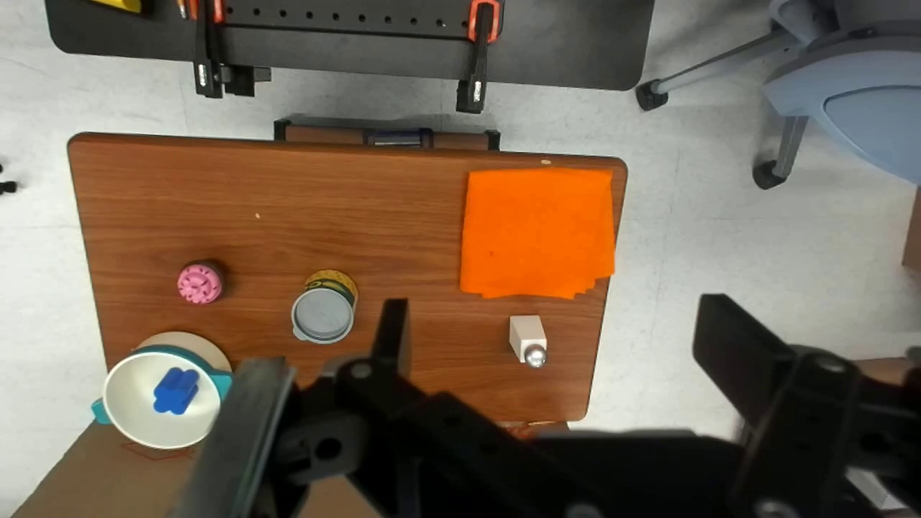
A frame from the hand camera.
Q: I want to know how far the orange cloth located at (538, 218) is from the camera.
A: 59.6cm
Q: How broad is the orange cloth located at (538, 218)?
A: 17.5cm
